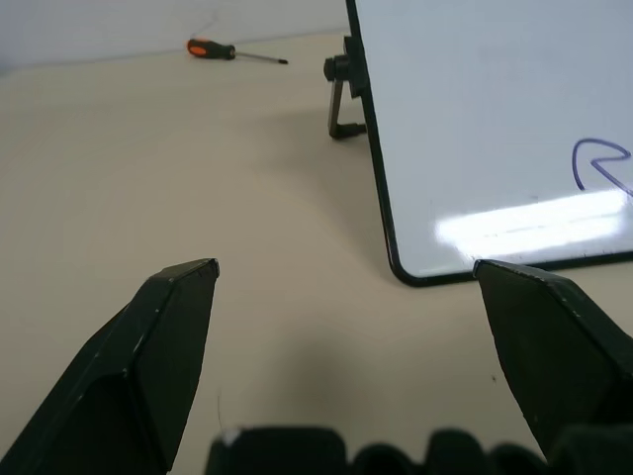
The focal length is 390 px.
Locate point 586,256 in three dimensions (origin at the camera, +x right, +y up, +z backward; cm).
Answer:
(13.2, -0.8, -18.8)

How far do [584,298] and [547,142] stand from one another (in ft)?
0.525

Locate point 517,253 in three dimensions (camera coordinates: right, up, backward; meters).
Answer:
(0.098, -0.007, -0.189)

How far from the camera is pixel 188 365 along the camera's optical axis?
0.079 metres

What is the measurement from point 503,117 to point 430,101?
3.9 centimetres

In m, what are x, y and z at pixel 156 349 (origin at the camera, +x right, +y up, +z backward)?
(-0.027, -0.018, -0.065)

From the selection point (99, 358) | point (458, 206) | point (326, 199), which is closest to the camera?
point (99, 358)

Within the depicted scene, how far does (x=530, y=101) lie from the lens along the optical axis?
0.675ft

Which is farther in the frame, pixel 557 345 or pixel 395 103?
pixel 395 103

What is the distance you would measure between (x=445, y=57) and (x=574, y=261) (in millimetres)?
126

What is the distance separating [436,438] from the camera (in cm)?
5.6

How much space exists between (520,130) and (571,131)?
1.02 inches

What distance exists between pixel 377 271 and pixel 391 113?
8.5 cm

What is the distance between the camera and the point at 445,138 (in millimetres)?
204

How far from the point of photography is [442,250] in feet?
0.626

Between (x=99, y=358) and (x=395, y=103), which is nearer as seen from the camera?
(x=99, y=358)

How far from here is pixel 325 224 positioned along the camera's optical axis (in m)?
0.237

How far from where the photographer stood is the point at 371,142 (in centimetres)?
20.5

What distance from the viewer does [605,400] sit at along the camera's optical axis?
0.061m

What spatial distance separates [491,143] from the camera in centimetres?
20.2

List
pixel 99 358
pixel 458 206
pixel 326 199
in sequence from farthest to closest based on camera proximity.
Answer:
1. pixel 326 199
2. pixel 458 206
3. pixel 99 358

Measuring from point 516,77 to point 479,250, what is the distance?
0.099 m

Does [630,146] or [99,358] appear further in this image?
[630,146]
